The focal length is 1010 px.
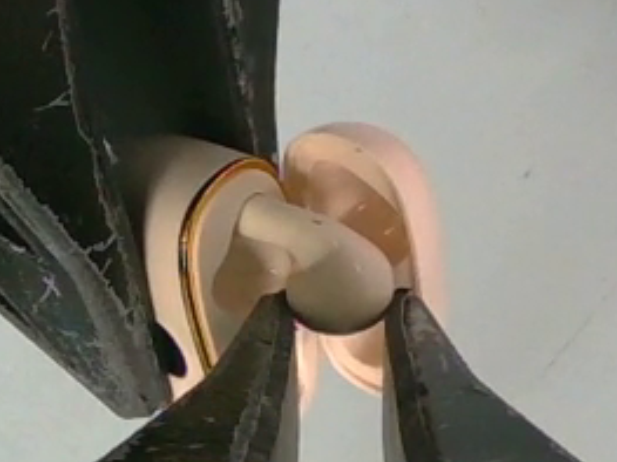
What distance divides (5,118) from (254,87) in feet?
0.15

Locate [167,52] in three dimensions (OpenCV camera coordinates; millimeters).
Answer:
(-20, -25, 144)

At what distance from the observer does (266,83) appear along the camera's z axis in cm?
14.5

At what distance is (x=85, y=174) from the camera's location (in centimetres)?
12.1

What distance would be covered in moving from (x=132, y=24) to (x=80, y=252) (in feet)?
0.12

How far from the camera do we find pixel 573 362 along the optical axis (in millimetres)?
435

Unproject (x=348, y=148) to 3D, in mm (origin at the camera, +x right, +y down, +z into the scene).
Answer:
(6, -12, 144)

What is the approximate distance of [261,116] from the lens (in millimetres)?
147

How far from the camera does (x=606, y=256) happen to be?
1.448 ft

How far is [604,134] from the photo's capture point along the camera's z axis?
442 millimetres

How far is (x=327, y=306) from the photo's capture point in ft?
0.45

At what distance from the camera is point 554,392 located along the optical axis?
1.416 feet

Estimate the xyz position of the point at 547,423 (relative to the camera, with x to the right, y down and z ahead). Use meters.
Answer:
(0.103, 0.082, 0.430)

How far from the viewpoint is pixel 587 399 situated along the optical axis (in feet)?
1.43
